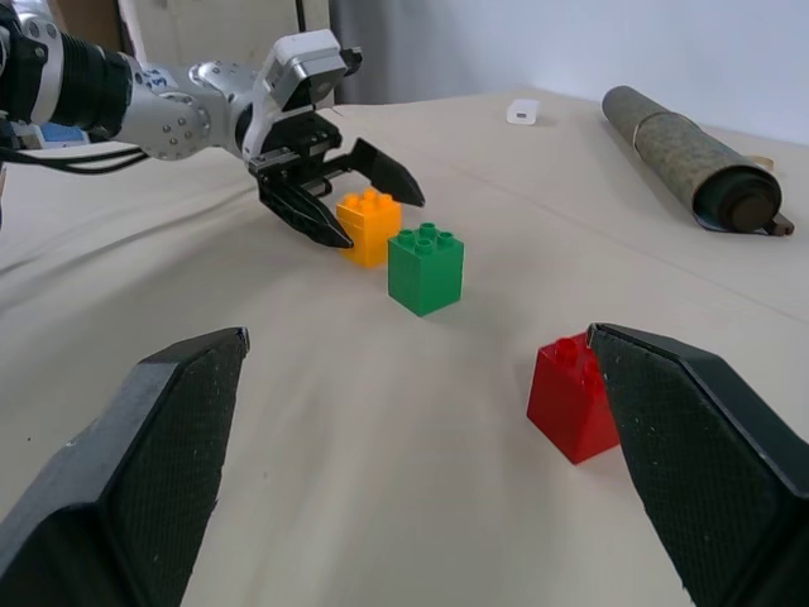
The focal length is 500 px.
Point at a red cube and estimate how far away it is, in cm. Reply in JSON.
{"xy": [577, 393], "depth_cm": 18.7}
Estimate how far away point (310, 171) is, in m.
0.38
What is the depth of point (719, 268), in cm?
33.1
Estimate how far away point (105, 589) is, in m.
0.06
